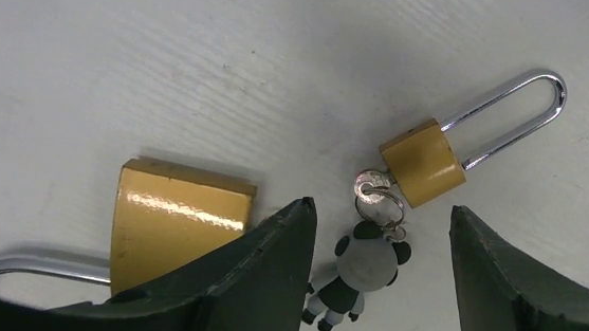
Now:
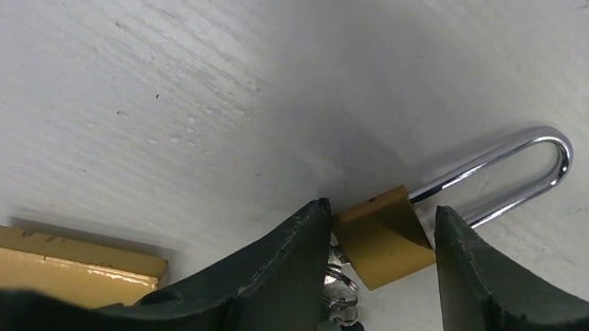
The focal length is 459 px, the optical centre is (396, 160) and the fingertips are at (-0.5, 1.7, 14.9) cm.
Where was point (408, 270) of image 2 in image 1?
[442, 188]
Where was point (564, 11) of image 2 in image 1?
out of view
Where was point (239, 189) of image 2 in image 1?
[311, 126]
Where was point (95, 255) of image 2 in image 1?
[205, 178]
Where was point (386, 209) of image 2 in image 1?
[422, 138]
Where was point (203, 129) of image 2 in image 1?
[285, 77]
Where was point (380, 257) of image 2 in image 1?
[419, 178]
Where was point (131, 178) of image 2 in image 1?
[230, 119]
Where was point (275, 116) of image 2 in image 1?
[338, 65]
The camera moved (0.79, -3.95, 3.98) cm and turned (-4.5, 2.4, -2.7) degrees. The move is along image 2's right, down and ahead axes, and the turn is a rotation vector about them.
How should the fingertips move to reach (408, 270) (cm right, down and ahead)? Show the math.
Same point in image 1: (442, 188)
Lens distortion: small
Without the rotation = (442, 188) rotated by (4.5, -2.4, 2.7) degrees = (422, 154)
Disparity in y = 154 - 270 = -116 px
Pixels from centre = 154 - 160 = -6 px
Depth = (focal length * move down - pixels from centre * move ahead) / disparity = (459 * (-3.95) - (-6) * 3.98) / (-116) = (-1813.05 - (-23.88)) / (-116) = -1789.17 / (-116) = 15.4 cm
Right of the camera = (x - centre x) * depth / focal length = (408 - 396) * 15.4 / 459 = 0.4 cm
Down from the camera = (y - centre y) * depth / focal length = (270 - 160) * 15.4 / 459 = 3.7 cm
Offset = (right, down, depth) - fingertips = (0.4, 3.7, 15.4) - (-0.5, 1.7, 14.9) = (0.9, 2.0, 0.5) cm
If I closed now, would that point be between the fingertips? maybe
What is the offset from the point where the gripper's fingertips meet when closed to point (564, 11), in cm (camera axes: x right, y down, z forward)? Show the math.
Same point in image 1: out of view, so can't triangulate
Depth: about 13.0 cm
Right of the camera = (x - centre x) * depth / focal length = (564 - 396) * 13.0 / 459 = 4.8 cm
Down from the camera = (y - centre y) * depth / focal length = (11 - 160) * 13.0 / 459 = -4.2 cm
Offset = (right, down, depth) - fingertips = (4.8, -4.2, 13.0) - (-0.5, 1.7, 14.9) = (5.3, -5.9, -1.9) cm
If I closed now, would that point be between the fingertips? no
